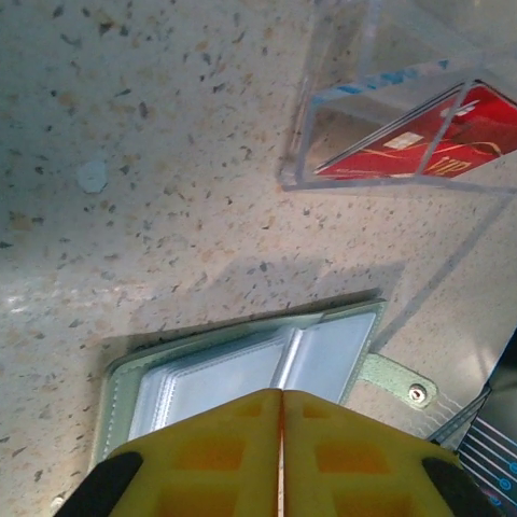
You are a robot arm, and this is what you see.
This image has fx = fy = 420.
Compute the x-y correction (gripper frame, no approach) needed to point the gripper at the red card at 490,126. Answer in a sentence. Move 0.067 m right and 0.049 m up.
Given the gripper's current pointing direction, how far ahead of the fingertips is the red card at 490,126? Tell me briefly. 0.074 m forward.
